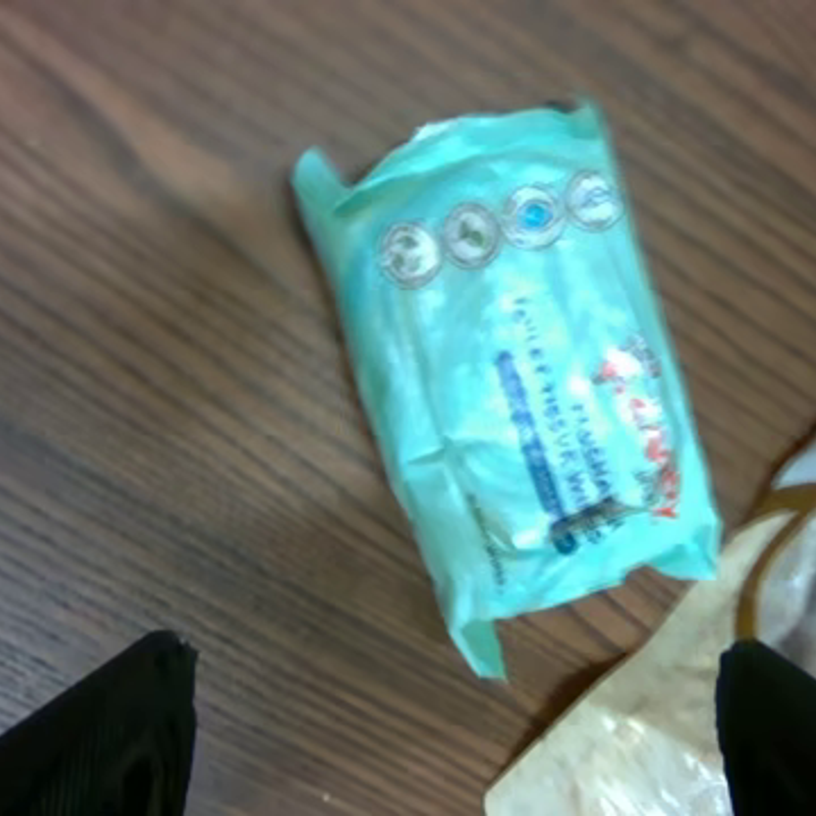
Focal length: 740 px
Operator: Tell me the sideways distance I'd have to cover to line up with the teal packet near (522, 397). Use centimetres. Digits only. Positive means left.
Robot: -1.0
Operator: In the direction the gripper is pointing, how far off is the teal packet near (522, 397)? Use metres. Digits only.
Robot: 0.081
